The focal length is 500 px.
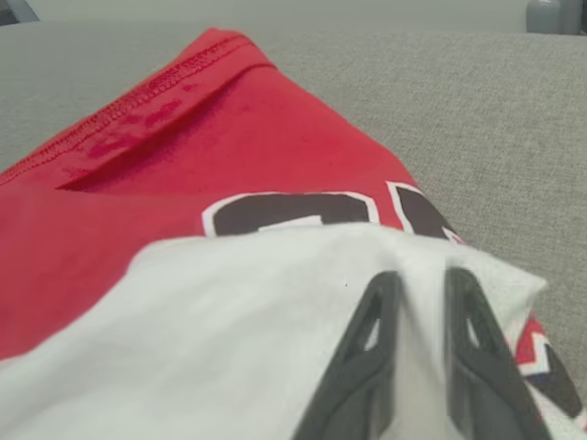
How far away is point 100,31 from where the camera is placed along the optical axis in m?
0.431

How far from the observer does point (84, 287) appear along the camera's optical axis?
0.141 m

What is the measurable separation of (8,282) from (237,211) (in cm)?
6.9

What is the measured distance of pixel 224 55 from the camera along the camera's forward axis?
19.8cm

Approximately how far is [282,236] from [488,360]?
5.4 cm

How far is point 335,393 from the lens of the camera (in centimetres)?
7.3

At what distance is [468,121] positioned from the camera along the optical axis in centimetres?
21.1

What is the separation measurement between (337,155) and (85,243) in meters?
0.076

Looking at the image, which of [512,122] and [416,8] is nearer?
[512,122]

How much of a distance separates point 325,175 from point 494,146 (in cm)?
7.9

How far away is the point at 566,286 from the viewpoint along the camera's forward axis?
13.8 centimetres

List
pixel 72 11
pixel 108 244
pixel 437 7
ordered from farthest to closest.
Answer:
1. pixel 72 11
2. pixel 437 7
3. pixel 108 244

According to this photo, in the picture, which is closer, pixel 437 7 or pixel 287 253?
pixel 287 253

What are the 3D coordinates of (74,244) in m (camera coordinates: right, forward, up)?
(-0.057, 0.150, -0.007)

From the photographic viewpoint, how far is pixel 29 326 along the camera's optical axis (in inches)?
5.64

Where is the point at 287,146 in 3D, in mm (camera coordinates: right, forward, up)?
(-1, 178, 25)

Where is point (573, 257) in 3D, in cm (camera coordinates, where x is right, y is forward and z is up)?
(8.9, 14.5, -1.2)

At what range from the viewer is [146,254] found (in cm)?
12.1

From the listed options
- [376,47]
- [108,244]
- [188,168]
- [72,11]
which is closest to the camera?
[108,244]

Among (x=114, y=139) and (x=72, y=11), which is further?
(x=72, y=11)

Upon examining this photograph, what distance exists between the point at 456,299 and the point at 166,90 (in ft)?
0.500

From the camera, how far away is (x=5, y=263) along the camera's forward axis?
15.7 centimetres

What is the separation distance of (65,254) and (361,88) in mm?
162
